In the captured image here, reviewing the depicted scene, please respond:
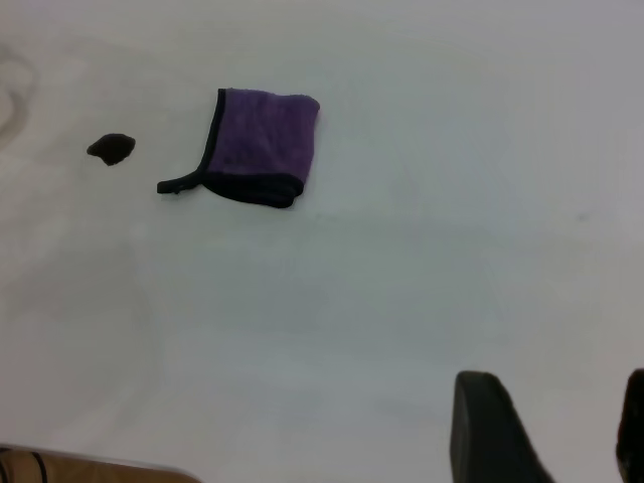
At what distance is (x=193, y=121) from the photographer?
2.022 feet

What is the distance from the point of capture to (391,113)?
0.62m

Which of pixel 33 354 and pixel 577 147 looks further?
pixel 577 147

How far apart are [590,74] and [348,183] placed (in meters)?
0.29

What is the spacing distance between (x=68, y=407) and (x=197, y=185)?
22.1cm

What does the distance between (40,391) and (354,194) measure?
1.016 feet

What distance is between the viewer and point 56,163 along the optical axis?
1.938 feet

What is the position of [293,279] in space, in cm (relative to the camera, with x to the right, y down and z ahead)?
(-2.0, 2.8, 52.4)

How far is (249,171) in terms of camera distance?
0.57 metres

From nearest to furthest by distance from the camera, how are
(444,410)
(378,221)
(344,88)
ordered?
(444,410) → (378,221) → (344,88)

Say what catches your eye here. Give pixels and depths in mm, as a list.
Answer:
- stain [112, 150]: 598 mm
- tan strip [82, 468]: 452 mm
- rag [263, 146]: 583 mm

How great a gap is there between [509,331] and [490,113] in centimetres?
23.6

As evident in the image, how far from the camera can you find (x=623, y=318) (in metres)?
0.50

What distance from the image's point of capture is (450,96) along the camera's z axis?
2.061ft

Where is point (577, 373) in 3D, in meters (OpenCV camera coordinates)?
(0.202, 0.099, 0.479)

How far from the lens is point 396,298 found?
1.684 ft

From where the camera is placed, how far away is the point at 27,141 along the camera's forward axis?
605 millimetres

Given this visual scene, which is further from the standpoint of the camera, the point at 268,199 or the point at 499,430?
the point at 268,199
